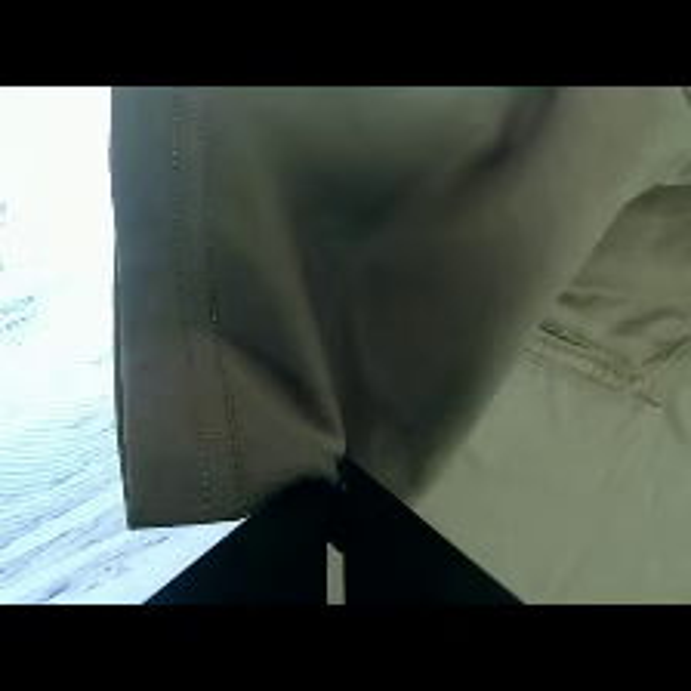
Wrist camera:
Work out how far pixel 26,569 is from the camera's viewpoint. 0.27 metres
distance from pixel 78,155 to pixel 38,140? 0.01 metres
Estimate the camera's range to pixel 78,155. 0.20 metres
Along the viewing direction, how far away is pixel 94,408? 0.25 metres
